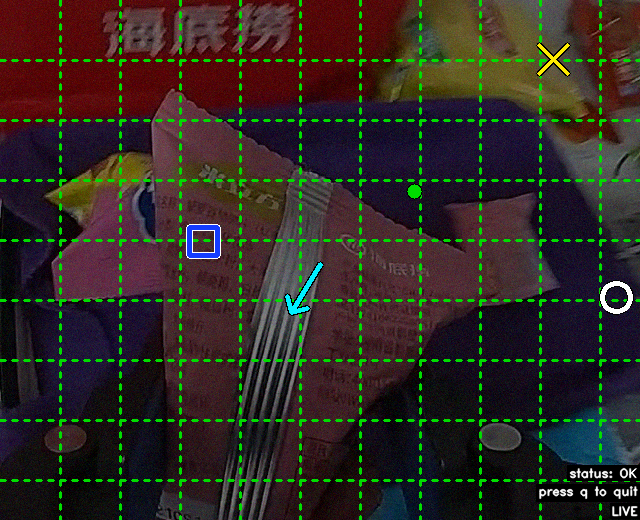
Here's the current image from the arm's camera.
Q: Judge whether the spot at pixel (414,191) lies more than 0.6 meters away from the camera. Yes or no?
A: No.
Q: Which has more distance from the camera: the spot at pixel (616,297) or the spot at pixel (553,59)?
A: The spot at pixel (553,59).
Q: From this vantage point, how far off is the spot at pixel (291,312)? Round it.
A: 0.10 meters.
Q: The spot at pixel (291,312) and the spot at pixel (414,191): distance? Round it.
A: 0.26 meters.
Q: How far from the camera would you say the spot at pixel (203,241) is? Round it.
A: 0.10 meters.
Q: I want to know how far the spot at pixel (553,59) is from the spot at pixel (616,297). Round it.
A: 0.22 meters.
